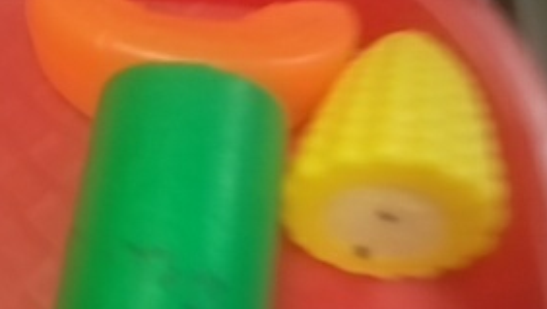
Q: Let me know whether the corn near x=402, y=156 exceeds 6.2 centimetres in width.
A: no
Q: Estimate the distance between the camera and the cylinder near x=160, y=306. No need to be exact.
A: 8 centimetres
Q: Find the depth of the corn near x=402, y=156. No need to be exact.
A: 9 centimetres
